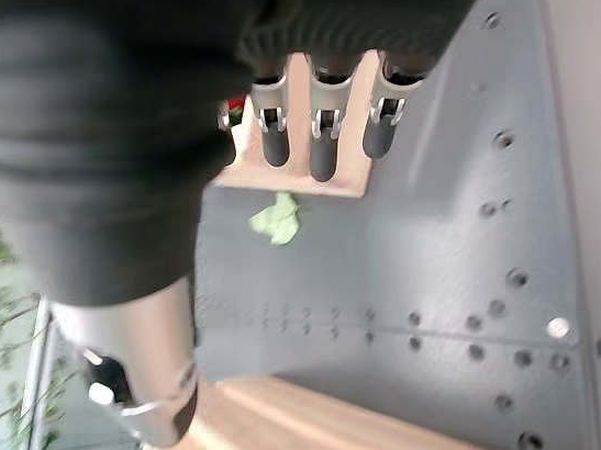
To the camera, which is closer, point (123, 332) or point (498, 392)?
point (123, 332)

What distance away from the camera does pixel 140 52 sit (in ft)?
0.15

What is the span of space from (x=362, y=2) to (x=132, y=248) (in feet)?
0.20

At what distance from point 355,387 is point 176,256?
1.055 feet

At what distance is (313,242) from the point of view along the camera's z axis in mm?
422

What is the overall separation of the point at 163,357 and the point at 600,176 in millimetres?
278

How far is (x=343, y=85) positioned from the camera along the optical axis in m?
0.15

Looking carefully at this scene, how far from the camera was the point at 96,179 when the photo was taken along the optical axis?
4.8 centimetres

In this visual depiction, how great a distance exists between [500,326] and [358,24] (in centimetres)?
24.5

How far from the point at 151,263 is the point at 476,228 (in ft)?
0.89

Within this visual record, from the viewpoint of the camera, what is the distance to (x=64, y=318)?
0.06 metres

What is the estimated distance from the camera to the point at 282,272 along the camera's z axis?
460mm

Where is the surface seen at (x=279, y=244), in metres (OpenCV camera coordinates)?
(-0.029, 0.027, 0.476)

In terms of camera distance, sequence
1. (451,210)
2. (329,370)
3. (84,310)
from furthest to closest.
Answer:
(329,370)
(451,210)
(84,310)

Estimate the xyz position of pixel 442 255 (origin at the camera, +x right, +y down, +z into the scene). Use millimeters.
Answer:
(116, 25, 293)

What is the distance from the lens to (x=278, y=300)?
45.7 centimetres

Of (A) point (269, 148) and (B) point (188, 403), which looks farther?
(A) point (269, 148)

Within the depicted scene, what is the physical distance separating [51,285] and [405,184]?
1.030 feet

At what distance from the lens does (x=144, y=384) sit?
67 millimetres

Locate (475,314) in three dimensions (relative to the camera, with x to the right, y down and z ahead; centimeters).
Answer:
(12.9, 6.7, 26.5)

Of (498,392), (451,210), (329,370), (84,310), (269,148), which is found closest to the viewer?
(84,310)

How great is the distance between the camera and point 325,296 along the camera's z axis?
0.39 metres
